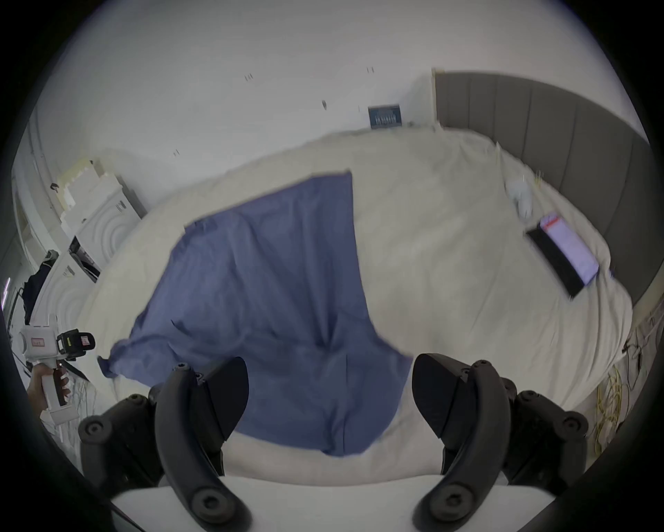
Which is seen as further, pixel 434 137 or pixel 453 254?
pixel 434 137

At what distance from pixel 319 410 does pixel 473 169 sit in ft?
1.90

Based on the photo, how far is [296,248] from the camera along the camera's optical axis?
1.056 feet

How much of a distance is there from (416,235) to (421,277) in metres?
0.08

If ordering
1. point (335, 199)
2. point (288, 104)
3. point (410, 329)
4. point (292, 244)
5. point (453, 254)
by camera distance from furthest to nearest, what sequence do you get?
point (288, 104) > point (335, 199) > point (292, 244) > point (453, 254) > point (410, 329)

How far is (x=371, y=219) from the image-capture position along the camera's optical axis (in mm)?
332

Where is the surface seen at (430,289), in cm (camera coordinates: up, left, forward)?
(-2.9, -12.8, 23.5)

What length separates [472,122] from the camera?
0.50 meters

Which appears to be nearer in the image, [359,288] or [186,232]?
[359,288]

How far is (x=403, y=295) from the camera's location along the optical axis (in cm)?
24.0

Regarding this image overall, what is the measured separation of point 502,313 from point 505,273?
2.65 inches

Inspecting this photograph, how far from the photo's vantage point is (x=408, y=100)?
2.465ft

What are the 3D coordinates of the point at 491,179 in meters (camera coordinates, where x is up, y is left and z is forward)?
(0.206, -0.378, 0.334)

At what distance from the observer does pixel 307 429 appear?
0.17 m

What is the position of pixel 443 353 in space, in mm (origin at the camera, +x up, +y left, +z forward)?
(-97, -125, 184)

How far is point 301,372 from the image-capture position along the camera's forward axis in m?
0.21

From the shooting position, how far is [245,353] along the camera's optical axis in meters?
0.23

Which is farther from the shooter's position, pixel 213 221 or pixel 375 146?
pixel 375 146

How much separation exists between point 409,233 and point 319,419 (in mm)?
286

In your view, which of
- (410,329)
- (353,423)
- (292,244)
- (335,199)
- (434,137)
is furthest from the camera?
(434,137)

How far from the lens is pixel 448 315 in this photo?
8.21 inches

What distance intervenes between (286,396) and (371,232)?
267 millimetres

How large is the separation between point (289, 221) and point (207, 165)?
1.12 meters
